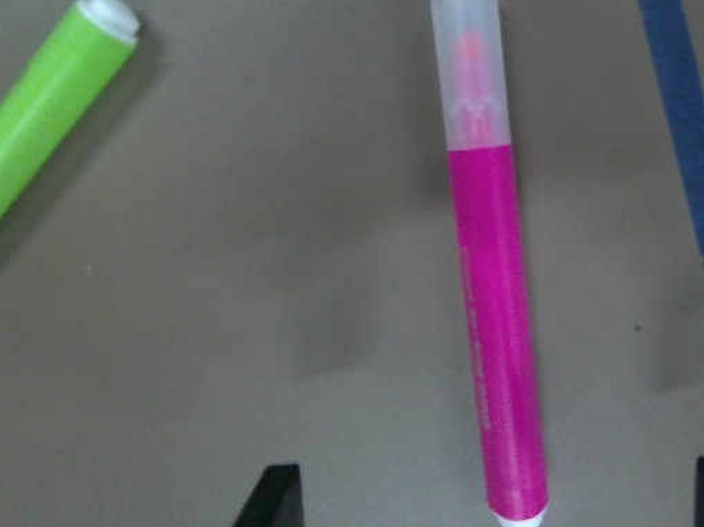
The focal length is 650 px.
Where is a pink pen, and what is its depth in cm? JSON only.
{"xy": [494, 327], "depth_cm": 15.6}
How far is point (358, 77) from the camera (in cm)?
16.0
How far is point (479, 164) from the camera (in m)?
0.149
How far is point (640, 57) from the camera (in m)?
0.156
